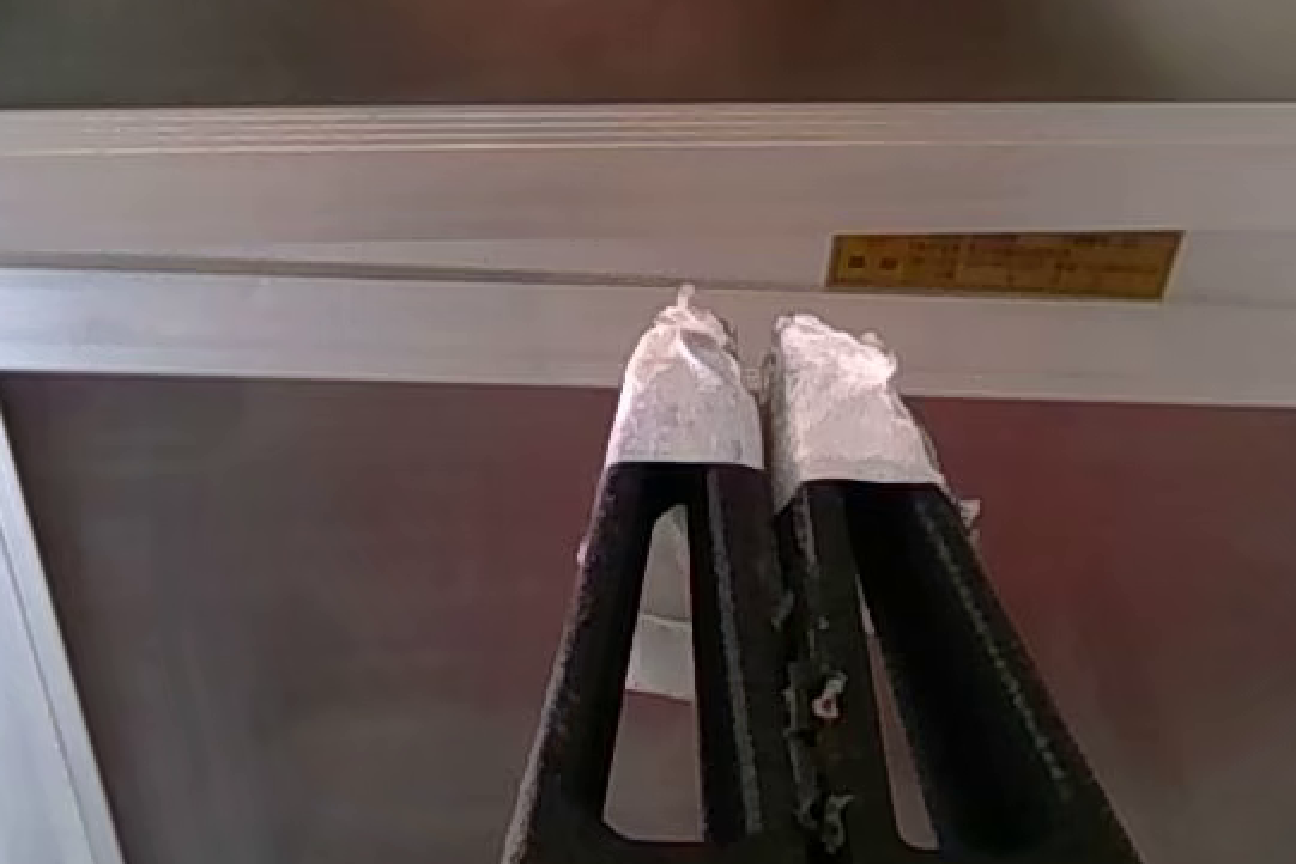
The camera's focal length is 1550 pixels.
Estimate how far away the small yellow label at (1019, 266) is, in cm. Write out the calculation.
Actual size ≈ 8.7 cm
Endpoints: (827, 266), (1172, 266)
Apparent size = 1172 - 827 = 345 px
Depth = focal length · actual size / apparent size = 1550 · 8.7 / 345 = 39.1 cm
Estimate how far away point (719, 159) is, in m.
0.368
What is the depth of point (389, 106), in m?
0.374
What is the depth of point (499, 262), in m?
0.387
